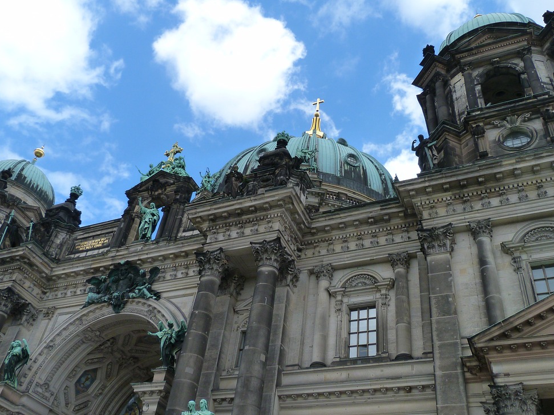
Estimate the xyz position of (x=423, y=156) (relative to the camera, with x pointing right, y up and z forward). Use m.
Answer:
(6.51, 2.27, 25.74)

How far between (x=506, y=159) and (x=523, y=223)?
2.38 meters

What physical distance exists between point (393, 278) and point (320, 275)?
298 cm

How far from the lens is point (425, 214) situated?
2153 cm

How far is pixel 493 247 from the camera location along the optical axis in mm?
19986

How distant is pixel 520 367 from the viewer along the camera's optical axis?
52.8 feet

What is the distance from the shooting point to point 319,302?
2233cm

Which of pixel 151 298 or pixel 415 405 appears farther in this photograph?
pixel 151 298

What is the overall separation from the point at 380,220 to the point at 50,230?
63.5ft

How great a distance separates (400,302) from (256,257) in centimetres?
565

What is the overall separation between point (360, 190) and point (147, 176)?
14.6 m

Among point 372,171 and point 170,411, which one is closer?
point 170,411

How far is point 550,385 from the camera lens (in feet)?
51.6

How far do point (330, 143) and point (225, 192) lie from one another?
1859 centimetres

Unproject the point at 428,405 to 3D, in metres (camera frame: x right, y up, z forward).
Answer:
(4.74, -6.18, 18.00)

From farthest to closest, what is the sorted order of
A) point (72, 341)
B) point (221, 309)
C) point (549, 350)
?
1. point (72, 341)
2. point (221, 309)
3. point (549, 350)

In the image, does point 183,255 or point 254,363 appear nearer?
point 254,363

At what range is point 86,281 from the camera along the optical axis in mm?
29070

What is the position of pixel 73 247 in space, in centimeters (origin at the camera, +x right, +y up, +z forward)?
(-1134, -222, 3258)

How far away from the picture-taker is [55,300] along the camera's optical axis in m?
29.4

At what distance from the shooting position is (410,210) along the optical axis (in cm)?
2258

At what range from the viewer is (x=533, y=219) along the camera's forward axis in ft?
65.8

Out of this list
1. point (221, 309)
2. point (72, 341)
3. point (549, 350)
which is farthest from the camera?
point (72, 341)
